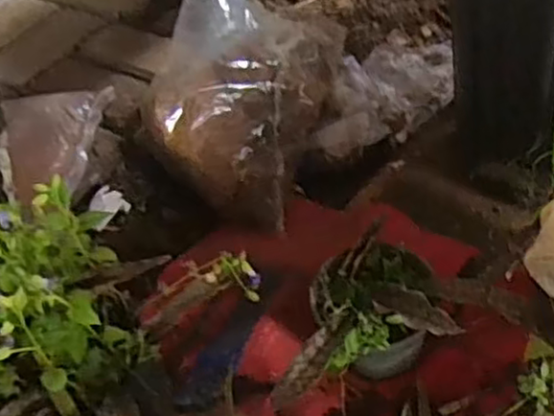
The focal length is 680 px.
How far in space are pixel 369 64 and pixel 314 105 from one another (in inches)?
8.45

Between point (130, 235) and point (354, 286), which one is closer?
point (354, 286)

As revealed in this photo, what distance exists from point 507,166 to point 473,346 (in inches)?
8.32

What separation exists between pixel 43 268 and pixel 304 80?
1.425ft

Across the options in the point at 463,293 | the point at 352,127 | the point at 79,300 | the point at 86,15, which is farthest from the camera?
the point at 86,15

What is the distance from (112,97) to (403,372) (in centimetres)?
61.0

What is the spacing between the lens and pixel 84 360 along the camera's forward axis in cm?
63.4

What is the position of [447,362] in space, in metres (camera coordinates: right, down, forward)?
(0.190, 0.173, 0.744)

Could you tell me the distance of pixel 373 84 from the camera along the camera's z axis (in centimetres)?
105.2

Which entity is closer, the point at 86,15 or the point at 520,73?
the point at 520,73

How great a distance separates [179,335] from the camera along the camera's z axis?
832mm

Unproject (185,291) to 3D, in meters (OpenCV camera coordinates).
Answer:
(-0.092, 0.087, 0.723)

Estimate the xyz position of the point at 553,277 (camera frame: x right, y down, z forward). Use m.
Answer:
(0.241, 0.061, 0.569)

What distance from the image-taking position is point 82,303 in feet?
2.018

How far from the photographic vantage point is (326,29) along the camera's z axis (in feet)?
3.183

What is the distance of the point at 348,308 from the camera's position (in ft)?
2.283

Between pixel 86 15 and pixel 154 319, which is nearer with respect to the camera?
pixel 154 319

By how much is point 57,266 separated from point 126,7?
2.482ft

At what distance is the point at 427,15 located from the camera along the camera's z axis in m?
1.201

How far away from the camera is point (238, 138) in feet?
2.983

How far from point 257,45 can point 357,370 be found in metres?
0.436

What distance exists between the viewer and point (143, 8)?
1.323 metres

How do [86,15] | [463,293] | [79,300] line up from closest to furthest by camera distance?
[79,300] → [463,293] → [86,15]
